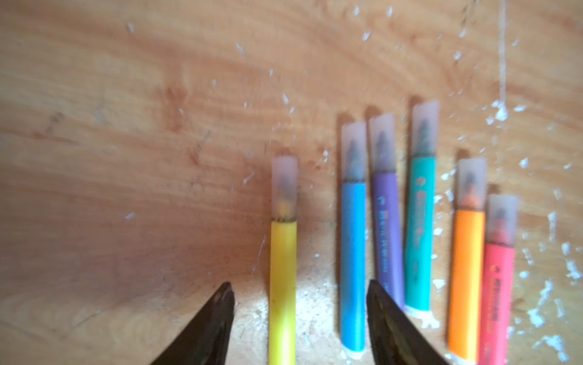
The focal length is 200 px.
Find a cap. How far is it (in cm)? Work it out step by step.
Location: (383, 122)
Edge pixels: (381, 115), (383, 172)
Span in the image = sqrt((383 - 381)^2 + (172 - 115)^2) = 57 px
Real span ≈ 3.6 cm
Distance from the camera = focal length * real span / span in the image = 200 * 3.6 / 57 = 12.6 cm
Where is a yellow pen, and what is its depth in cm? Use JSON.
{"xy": [284, 164], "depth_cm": 13.1}
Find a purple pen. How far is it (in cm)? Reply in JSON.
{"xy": [387, 224], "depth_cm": 13.2}
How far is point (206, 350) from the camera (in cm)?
8.1
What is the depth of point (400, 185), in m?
0.147
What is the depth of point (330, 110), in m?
0.139
